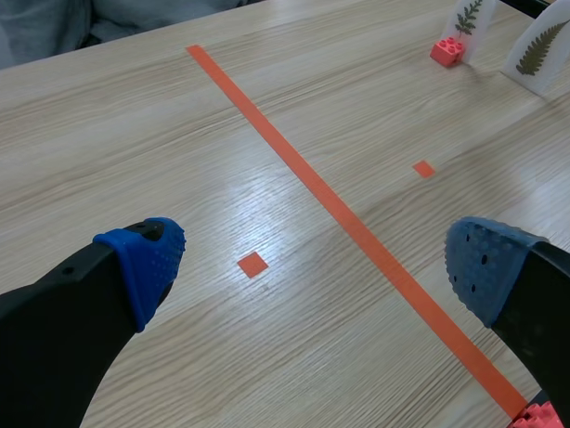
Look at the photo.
(1) What's the distance to the spot at pixel x=65, y=271 from the camera position?
A) 146 mm
B) 78 mm
C) 22 mm
D) 41 mm
Solution: B
(2) Which is further into the scene, the spot at pixel x=322, y=233 or the spot at pixel x=524, y=48?
A) the spot at pixel x=524, y=48
B) the spot at pixel x=322, y=233
Solution: A
(3) Check whether the distance from the camera to the spot at pixel x=280, y=55 is below 1000 mm.
A) Yes
B) No
Solution: A
(4) I want to know how far the spot at pixel x=401, y=291 is from the camera.
A) 156 mm
B) 306 mm
C) 1176 mm
D) 600 mm
Solution: B
(5) Give me the direct distance from the spot at pixel x=304, y=171 to the spot at pixel x=322, y=233.
A) 144 mm
B) 74 mm
Solution: B
(6) Q: distance between the spot at pixel x=524, y=48 and the spot at pixel x=446, y=134?
A) 82 mm
B) 117 mm
C) 168 mm
Solution: C
